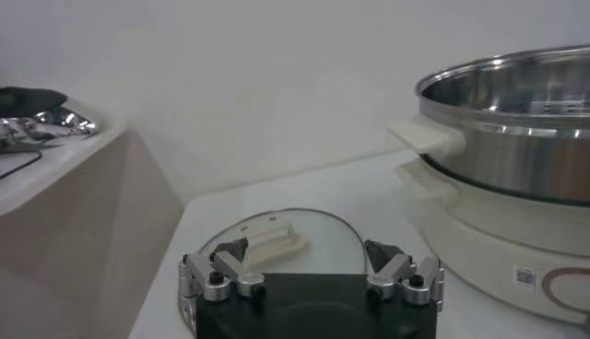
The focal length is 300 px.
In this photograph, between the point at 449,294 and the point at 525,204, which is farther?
the point at 449,294

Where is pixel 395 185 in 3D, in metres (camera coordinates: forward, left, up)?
(0.581, -0.190, -0.029)

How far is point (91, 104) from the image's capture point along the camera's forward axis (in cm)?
60.6

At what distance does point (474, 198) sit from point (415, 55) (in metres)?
0.421

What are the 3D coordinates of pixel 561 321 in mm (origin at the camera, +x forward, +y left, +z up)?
(294, -259, -147)

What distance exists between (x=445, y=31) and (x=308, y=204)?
44.2 centimetres

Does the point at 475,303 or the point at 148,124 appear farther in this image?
the point at 148,124

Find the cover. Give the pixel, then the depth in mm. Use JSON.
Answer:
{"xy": [277, 244], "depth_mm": 442}

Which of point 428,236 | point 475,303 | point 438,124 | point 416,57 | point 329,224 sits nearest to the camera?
point 438,124

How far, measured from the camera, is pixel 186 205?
72.7 cm

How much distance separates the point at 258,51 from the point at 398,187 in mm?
378

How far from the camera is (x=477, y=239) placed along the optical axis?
319mm

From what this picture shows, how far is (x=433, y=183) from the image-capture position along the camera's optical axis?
0.326 m

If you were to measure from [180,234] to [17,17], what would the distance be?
47.7cm

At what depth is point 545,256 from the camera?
274 mm

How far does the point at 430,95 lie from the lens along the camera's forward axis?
38.9 centimetres

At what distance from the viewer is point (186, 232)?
0.580m

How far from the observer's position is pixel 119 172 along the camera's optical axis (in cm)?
67.3
